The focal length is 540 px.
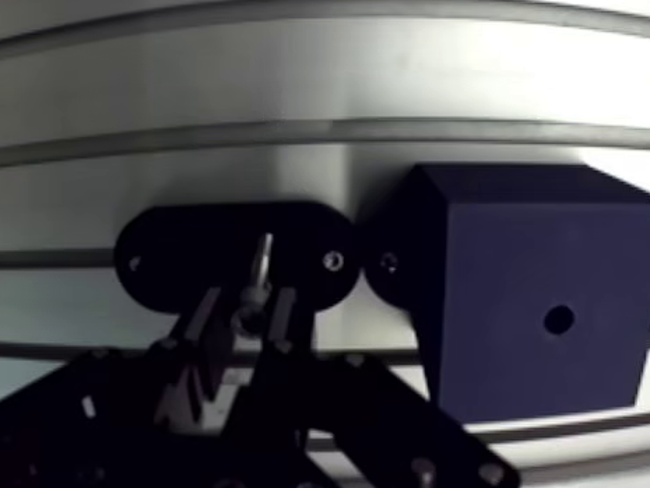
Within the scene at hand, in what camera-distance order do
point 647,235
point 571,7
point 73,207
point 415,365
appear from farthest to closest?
point 415,365
point 73,207
point 571,7
point 647,235

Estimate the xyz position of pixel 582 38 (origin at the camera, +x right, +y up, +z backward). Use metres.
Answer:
(0.105, 0.086, -0.191)

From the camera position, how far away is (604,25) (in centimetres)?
19.4

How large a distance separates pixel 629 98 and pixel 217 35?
174 millimetres

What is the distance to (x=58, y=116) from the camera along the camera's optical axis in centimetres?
20.8

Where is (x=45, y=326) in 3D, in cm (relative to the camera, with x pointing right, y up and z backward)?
(-14.0, -4.0, -23.9)

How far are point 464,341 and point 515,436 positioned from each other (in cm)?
13.3

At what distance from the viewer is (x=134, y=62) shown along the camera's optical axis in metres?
0.20

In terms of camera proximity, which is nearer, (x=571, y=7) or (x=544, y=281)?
(x=544, y=281)

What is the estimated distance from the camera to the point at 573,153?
8.09 inches

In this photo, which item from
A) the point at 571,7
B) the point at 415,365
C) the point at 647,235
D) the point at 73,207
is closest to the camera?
the point at 647,235

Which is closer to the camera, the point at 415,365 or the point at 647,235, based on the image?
the point at 647,235

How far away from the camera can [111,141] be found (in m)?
0.22

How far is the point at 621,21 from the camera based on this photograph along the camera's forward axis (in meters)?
0.19

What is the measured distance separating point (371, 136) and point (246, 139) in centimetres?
5.1

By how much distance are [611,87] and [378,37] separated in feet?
0.33

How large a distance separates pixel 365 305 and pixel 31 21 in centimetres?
19.6

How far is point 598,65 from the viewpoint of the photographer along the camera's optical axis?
0.635ft

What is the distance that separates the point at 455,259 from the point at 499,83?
92mm

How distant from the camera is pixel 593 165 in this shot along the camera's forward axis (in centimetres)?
20.6

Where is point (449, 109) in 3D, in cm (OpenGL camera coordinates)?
(4.9, 5.3, -20.3)

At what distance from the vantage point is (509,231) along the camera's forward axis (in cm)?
14.5

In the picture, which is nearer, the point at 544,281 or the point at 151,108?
the point at 544,281
